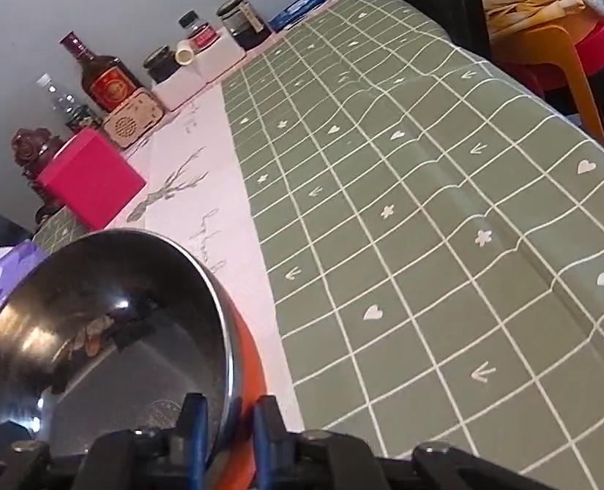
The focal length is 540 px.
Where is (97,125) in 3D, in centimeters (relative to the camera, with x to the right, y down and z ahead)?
(-41.7, -25.3, 106.3)

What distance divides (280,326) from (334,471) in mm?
358

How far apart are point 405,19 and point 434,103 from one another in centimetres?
26.0

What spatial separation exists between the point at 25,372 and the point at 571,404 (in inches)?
10.56

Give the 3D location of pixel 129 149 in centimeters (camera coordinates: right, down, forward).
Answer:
(-33.3, -19.0, 103.1)

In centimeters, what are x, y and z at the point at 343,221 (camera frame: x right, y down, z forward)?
(3.7, -2.1, 49.1)

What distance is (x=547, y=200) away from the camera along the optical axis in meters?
0.369

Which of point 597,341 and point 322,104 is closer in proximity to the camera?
point 597,341

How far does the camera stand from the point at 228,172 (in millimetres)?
694

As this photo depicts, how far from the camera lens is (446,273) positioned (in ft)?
1.252

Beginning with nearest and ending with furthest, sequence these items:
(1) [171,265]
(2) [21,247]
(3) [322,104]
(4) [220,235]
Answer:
(1) [171,265] → (4) [220,235] → (3) [322,104] → (2) [21,247]

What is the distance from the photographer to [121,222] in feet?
2.614

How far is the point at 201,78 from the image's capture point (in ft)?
3.325

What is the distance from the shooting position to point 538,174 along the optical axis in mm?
391

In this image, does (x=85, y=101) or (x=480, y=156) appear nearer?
(x=480, y=156)

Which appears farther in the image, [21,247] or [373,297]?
[21,247]

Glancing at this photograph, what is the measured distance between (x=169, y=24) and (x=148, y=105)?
0.178 m

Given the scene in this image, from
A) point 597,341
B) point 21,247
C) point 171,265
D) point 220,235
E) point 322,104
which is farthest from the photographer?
point 21,247

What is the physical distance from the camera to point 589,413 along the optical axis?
0.255 m

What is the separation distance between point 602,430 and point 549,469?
1.36 inches

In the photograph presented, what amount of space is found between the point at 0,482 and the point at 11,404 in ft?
0.435

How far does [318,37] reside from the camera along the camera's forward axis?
85.6 cm

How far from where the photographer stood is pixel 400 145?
52.0 centimetres
